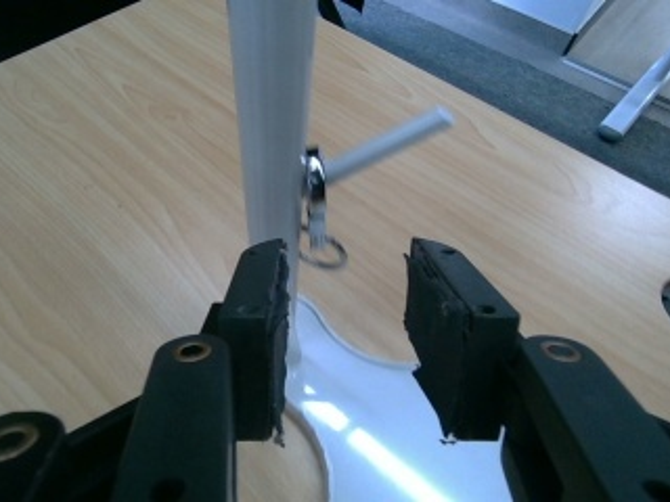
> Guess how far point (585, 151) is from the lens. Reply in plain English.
The distance between the lens and point (585, 151) is 1.375m.
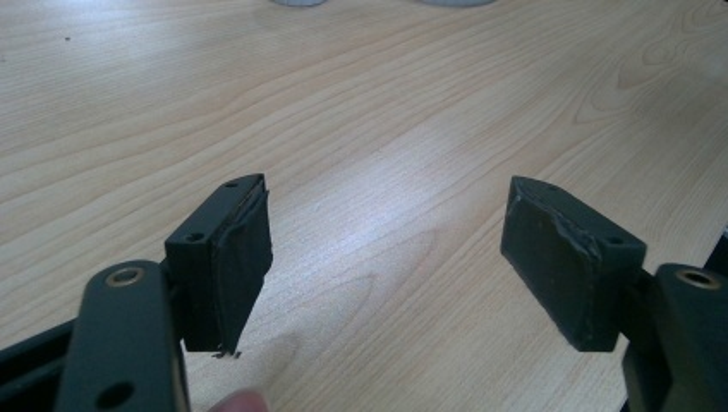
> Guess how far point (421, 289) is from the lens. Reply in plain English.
The distance between the lens and point (421, 289) is 0.160m.
